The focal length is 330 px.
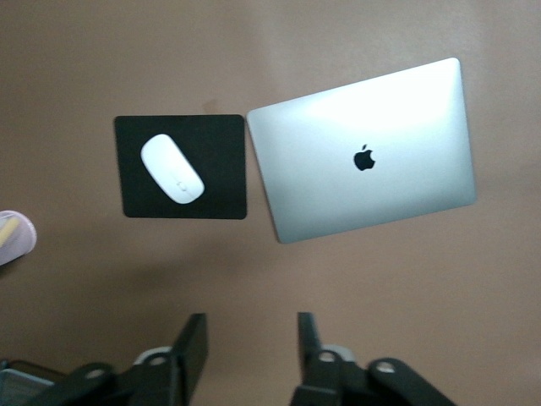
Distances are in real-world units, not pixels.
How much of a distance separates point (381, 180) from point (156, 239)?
37.3cm

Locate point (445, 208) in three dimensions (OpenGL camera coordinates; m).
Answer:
(0.260, -0.003, -0.493)

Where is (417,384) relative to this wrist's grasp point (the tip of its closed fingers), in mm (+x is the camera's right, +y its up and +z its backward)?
(54, 9, 66)

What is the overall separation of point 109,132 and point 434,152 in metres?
0.49

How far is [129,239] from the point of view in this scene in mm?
549

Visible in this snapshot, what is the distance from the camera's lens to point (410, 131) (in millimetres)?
469

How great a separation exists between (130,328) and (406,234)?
50.5 cm

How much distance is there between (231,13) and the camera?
0.46 metres

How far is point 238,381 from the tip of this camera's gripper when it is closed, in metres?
0.51

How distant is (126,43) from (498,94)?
1.765ft

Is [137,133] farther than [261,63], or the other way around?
[137,133]

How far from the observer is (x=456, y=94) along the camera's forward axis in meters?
0.45

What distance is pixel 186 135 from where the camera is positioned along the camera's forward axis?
1.642 ft

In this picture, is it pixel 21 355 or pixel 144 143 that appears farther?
pixel 21 355

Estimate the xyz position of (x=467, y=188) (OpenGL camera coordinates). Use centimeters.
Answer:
(28.9, 2.7, -48.3)

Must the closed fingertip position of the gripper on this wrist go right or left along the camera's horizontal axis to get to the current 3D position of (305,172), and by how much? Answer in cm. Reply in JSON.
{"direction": "right", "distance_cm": 5.9}

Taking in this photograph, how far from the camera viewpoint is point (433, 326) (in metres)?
0.54

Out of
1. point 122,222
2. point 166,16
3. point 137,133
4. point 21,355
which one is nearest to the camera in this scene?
point 166,16

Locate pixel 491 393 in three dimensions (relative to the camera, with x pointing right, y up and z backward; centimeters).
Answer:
(37.9, -32.4, -56.4)

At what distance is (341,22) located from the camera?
45.0 centimetres

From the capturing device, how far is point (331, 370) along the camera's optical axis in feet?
0.35

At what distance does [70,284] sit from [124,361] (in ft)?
0.57

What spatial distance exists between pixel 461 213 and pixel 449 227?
28 mm

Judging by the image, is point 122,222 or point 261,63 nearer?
point 261,63

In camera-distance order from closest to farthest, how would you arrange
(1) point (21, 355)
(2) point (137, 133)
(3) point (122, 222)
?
1. (2) point (137, 133)
2. (3) point (122, 222)
3. (1) point (21, 355)

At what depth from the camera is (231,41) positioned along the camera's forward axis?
466 millimetres

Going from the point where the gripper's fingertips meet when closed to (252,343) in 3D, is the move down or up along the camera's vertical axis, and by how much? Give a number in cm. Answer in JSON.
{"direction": "down", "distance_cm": 18.1}
